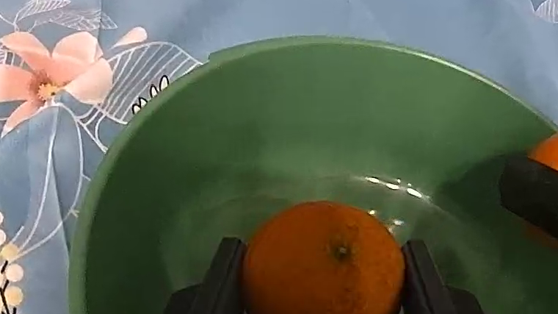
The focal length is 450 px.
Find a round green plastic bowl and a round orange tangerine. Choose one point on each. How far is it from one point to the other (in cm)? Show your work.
Round green plastic bowl: at (194, 128), depth ~ 16.8 cm
Round orange tangerine: at (323, 282), depth ~ 9.7 cm
Difference in the image plane ~ 6.2 cm
Depth difference = 16.8 - 9.7 = 7.1 cm
Straight-line distance = sqrt(difference in the image plane**2 + depth difference**2) = sqrt(6.2**2 + 7.1**2) = 9.4 cm
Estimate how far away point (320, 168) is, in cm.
22.1
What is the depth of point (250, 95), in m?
0.184
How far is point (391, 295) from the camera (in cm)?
10.1
